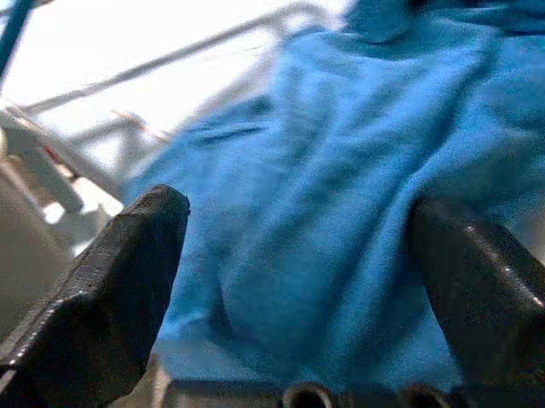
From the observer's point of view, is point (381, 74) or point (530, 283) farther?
point (381, 74)

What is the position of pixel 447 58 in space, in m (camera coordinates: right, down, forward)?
(0.062, -0.050, 0.121)

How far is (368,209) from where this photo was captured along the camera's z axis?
0.313 feet

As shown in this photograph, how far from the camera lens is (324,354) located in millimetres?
90

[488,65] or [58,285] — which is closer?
[58,285]

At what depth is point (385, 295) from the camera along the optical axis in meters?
0.089

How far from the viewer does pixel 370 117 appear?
11.0 centimetres

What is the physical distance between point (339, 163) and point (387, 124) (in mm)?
20

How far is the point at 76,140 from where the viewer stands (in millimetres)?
174

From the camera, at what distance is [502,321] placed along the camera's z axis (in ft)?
0.208

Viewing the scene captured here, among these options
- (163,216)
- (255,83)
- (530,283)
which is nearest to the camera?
(530,283)

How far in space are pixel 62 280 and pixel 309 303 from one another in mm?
57

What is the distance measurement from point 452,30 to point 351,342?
0.411 feet

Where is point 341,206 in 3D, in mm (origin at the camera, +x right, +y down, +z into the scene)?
(20, 2, 97)

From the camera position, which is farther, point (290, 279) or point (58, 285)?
point (290, 279)

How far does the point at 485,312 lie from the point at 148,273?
69 millimetres

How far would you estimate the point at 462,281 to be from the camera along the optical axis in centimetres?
7.4

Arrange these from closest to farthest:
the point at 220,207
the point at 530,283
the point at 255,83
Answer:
the point at 530,283 → the point at 220,207 → the point at 255,83

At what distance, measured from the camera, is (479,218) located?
3.04 inches

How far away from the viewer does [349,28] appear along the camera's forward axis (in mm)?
155

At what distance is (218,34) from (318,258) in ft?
0.587

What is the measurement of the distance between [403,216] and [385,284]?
0.019 meters

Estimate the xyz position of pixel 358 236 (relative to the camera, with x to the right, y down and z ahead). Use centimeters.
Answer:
(2.4, 1.0, 9.4)
